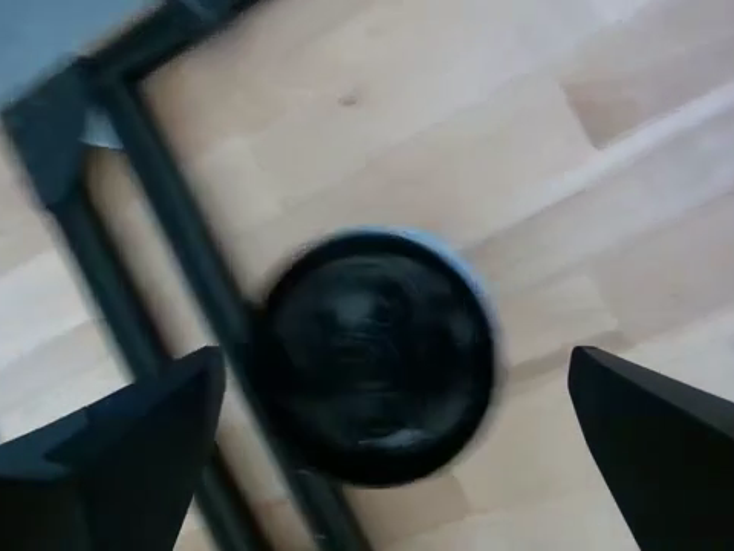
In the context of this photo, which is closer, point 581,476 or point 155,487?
point 155,487

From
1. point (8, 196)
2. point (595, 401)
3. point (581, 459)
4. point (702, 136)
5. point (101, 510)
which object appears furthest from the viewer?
point (8, 196)

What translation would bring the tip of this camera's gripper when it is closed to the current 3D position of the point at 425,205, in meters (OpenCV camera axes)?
(0.024, -0.056, 0.144)

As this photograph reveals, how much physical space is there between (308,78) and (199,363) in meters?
0.203

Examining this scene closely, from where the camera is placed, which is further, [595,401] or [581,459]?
[581,459]

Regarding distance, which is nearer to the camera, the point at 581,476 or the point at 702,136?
the point at 702,136

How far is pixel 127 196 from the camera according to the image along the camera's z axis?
268 millimetres

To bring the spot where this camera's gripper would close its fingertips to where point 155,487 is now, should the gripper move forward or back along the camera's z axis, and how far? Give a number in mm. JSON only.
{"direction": "back", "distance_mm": 35}

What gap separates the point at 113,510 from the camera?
0.064 meters

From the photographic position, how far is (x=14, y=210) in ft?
0.904

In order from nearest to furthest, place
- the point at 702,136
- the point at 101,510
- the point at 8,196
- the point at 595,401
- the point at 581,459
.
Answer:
1. the point at 101,510
2. the point at 595,401
3. the point at 702,136
4. the point at 581,459
5. the point at 8,196

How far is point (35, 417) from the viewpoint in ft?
0.959

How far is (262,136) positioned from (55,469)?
0.230 meters

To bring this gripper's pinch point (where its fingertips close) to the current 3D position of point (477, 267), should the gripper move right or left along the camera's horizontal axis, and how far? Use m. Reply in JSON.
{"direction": "right", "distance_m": 0.051}

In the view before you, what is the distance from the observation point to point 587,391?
0.325 ft

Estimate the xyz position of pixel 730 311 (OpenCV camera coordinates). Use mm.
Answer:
(171, 17, 239)

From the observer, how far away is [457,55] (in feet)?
0.807

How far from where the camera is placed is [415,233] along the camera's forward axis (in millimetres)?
256

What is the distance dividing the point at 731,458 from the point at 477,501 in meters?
0.218

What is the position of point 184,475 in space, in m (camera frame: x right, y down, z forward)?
(-0.032, 0.035, 0.085)

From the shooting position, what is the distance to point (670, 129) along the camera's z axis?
23.6cm

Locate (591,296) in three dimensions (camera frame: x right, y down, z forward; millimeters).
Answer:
(110, 10, 247)

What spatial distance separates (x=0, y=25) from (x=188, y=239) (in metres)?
1.358

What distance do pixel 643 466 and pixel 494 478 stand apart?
194 millimetres

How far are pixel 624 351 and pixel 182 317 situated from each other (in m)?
0.230

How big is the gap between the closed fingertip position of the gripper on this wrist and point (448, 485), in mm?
184

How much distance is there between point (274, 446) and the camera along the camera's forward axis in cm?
26.3
